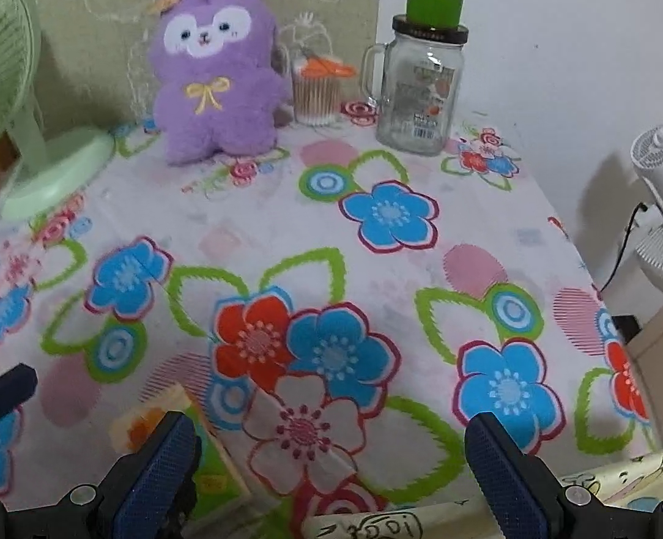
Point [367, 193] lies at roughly 33.1 cm from the camera.
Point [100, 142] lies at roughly 38.3 cm from the camera.
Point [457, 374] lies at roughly 21.8 cm from the camera.
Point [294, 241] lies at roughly 28.9 cm from the camera.
